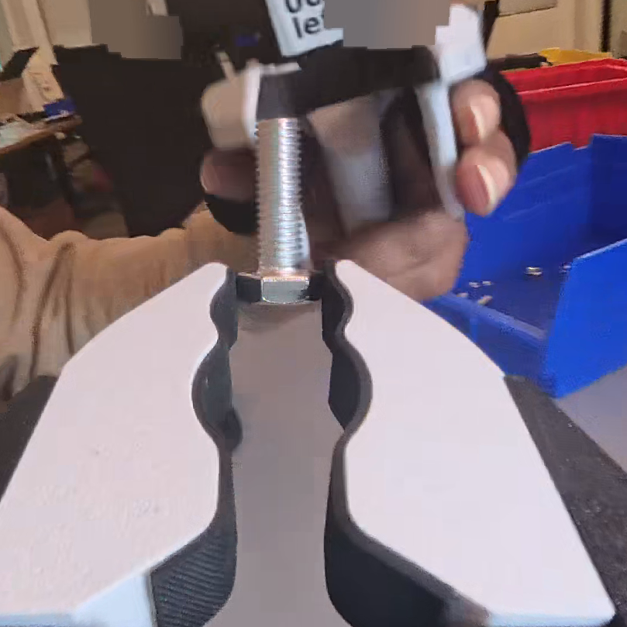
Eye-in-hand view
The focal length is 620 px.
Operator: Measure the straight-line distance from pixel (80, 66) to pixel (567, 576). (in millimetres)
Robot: 1355 millimetres.
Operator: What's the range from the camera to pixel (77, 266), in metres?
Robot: 0.463 metres.
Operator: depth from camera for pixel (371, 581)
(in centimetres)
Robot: 7.1 centimetres.
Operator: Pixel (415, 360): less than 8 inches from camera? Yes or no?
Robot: Yes.
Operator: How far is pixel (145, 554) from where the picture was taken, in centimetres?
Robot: 6.8 centimetres.
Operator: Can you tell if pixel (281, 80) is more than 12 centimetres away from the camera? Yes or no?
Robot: Yes.
